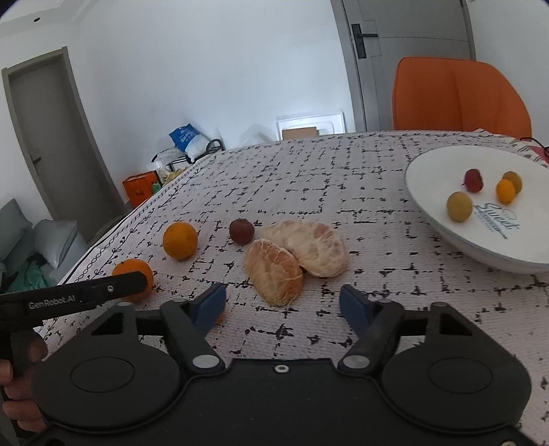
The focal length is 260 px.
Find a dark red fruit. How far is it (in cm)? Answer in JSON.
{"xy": [473, 183], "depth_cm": 21.0}
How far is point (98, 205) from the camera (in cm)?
215.8
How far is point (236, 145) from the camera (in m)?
1.875
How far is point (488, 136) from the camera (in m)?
0.342
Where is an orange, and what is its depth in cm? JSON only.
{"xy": [180, 240], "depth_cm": 23.6}
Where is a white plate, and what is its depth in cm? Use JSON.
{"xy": [496, 230], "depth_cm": 16.8}
